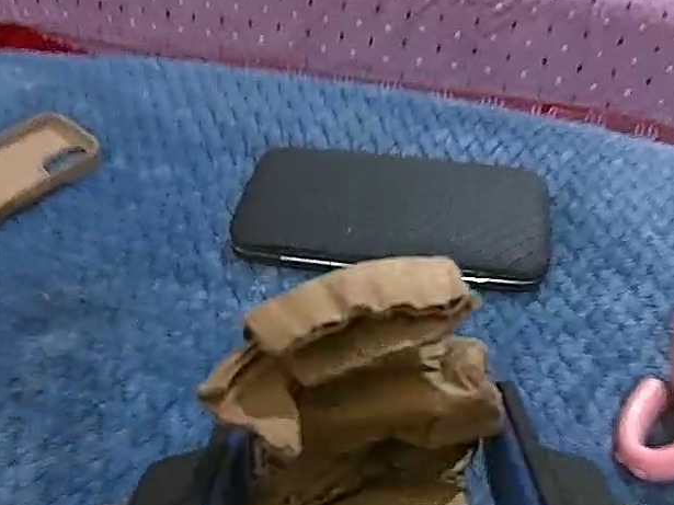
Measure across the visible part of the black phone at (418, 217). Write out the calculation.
Real size ≈ 15.2 cm
Edges: (240, 199), (550, 231)
Apparent size = √((550 - 240)² + (231 - 199)²) = 312 px
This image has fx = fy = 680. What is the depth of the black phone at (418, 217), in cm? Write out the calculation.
Depth = focal length · real size / apparent size = 680 · 15.2 / 312 = 33.1 cm
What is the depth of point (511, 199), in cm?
33.0
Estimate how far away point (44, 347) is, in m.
0.269
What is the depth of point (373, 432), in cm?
9.9
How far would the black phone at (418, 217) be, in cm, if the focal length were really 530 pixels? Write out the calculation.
Depth = focal length · real size / apparent size = 530 · 15.2 / 312 = 25.8 cm
